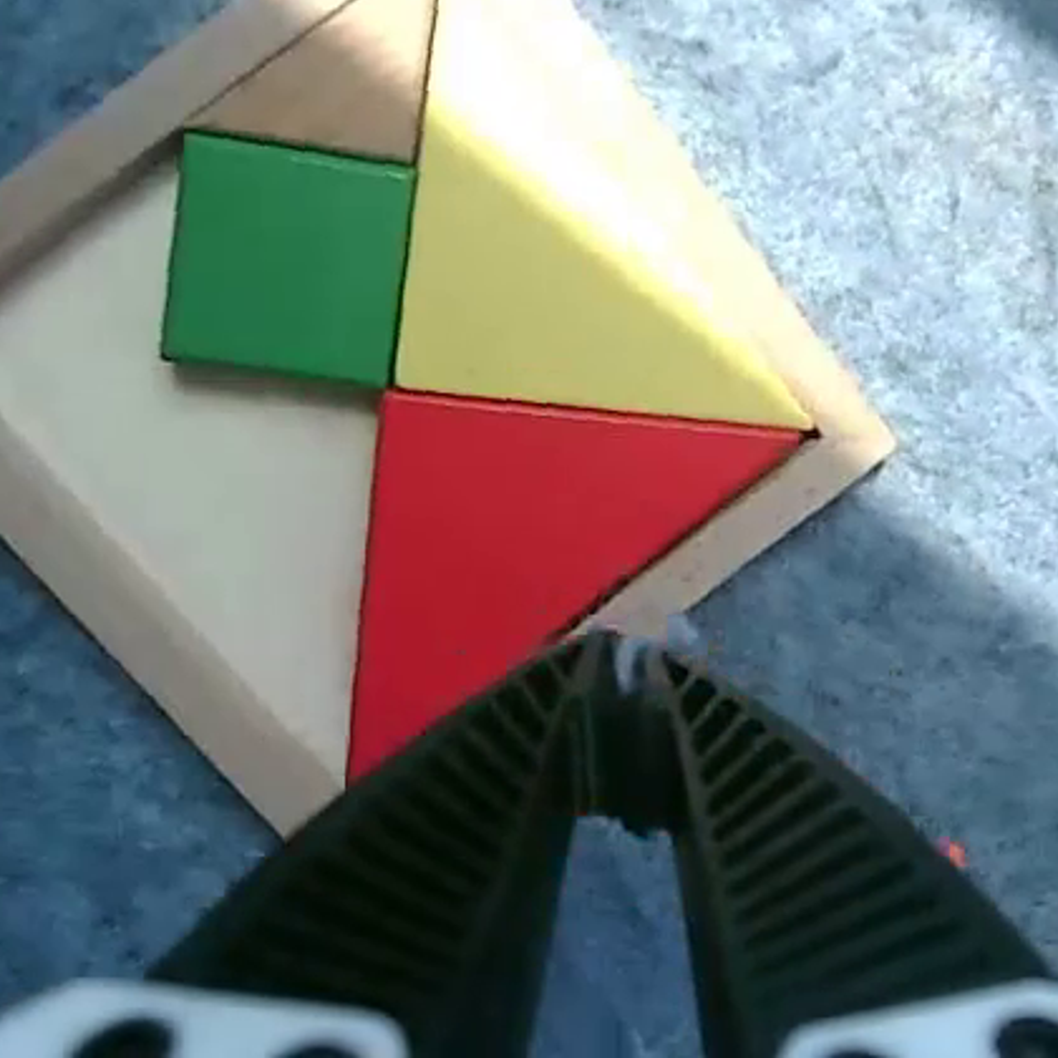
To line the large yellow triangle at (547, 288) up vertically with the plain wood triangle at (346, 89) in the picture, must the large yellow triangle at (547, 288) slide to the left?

yes

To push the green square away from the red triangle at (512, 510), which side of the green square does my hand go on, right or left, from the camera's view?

right

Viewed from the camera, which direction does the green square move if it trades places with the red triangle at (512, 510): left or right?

right

